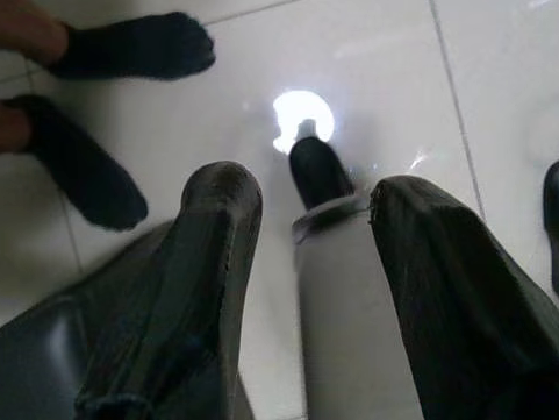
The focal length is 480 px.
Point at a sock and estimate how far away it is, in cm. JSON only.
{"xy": [104, 177], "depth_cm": 65.6}
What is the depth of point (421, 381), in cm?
7.8
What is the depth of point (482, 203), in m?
0.649
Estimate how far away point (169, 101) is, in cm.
67.0
